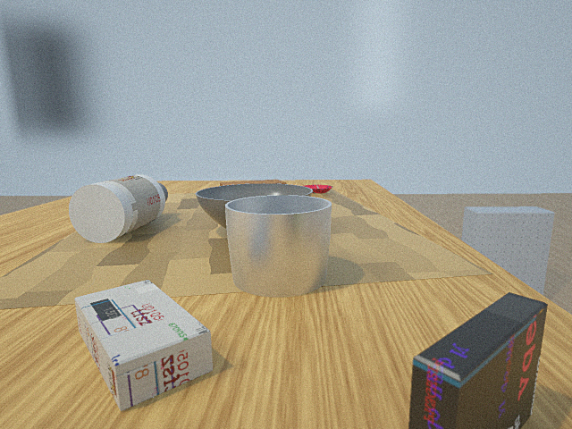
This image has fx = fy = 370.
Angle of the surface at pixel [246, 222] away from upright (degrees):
1°
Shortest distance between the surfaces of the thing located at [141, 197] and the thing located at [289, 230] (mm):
139 millimeters
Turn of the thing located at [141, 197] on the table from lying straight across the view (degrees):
83°
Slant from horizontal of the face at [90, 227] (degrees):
90°
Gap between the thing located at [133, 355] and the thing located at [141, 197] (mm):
161 millimeters
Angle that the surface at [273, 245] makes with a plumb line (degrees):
3°
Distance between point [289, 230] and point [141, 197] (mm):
226 millimeters
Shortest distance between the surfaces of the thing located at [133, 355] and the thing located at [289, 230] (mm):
55 millimeters
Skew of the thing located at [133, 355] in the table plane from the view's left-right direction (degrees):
51°
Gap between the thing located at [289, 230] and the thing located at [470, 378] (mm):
119 millimeters
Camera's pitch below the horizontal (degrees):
12°
